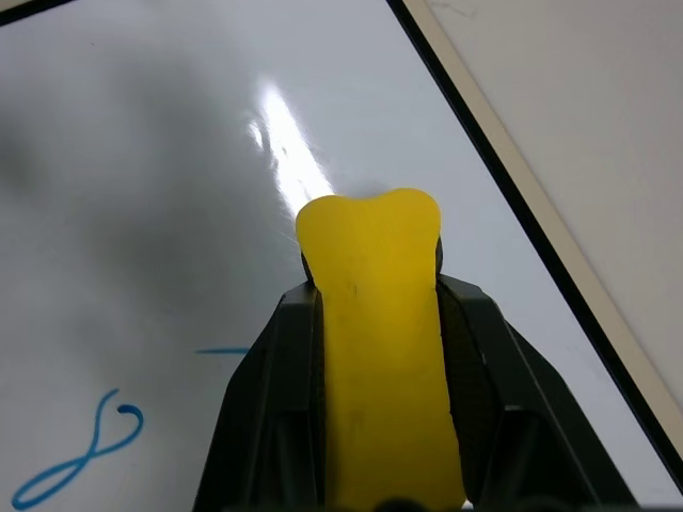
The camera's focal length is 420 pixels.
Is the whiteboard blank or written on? Written on in blue
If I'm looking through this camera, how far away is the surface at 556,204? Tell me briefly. The depth is 13.5cm.
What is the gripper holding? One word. Eraser
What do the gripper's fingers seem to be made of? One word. Plastic
